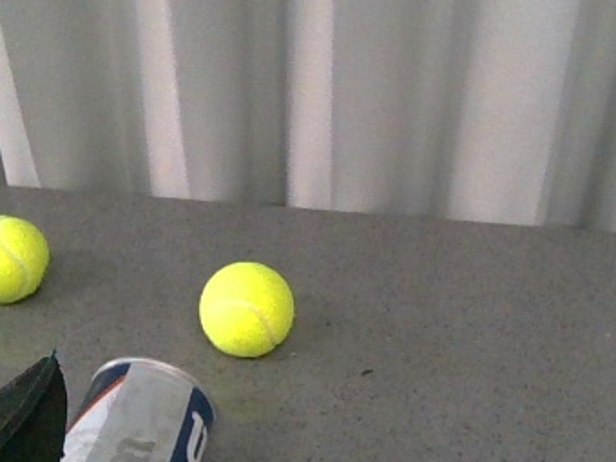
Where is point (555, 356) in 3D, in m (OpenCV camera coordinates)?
(0.183, 0.093, 0.537)

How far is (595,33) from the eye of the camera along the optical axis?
61.3 cm

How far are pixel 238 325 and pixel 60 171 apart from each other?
339 millimetres

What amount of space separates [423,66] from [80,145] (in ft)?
1.147

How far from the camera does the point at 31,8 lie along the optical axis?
63.6 centimetres

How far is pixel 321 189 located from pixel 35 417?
0.629 meters

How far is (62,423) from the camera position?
0.330 ft

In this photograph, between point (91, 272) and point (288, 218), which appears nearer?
point (91, 272)

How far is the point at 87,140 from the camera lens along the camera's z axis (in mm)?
729

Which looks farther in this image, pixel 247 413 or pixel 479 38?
pixel 479 38

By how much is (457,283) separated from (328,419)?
193 mm

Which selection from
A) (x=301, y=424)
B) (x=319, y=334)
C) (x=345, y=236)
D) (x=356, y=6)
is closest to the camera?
(x=301, y=424)

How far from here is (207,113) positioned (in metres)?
0.679

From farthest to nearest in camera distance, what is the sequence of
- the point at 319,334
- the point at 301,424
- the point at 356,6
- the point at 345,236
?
the point at 345,236
the point at 356,6
the point at 319,334
the point at 301,424

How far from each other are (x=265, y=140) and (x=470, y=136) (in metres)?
0.196

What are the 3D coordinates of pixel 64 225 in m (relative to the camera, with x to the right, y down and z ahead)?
(-0.228, -0.005, 0.671)

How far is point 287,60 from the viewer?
0.653 meters

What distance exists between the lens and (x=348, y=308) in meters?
0.576

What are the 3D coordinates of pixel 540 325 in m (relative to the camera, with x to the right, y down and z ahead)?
(0.181, 0.073, 0.567)

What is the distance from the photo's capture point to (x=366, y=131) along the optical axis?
0.671 meters

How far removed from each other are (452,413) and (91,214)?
1.284ft

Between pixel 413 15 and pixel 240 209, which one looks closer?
pixel 413 15

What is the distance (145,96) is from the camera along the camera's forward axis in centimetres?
67.8
